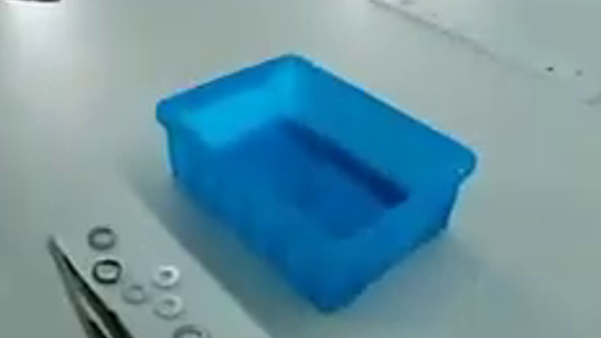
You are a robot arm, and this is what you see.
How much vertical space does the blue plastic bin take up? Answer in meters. 0.056
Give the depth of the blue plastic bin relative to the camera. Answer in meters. 0.363
